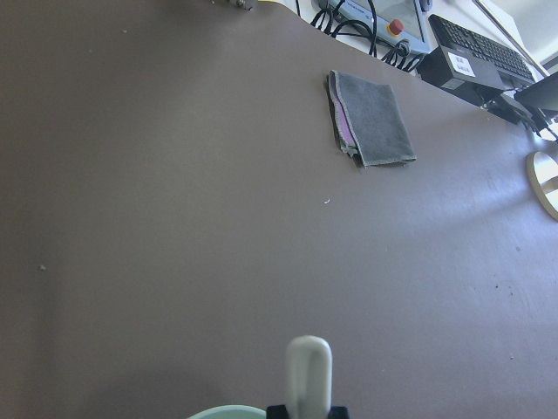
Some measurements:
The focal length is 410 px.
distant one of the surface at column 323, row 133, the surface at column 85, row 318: surface at column 323, row 133
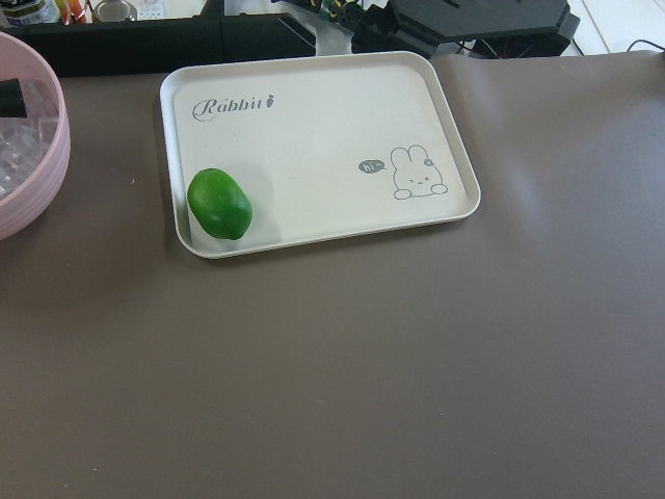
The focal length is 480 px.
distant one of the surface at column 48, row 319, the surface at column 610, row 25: surface at column 610, row 25
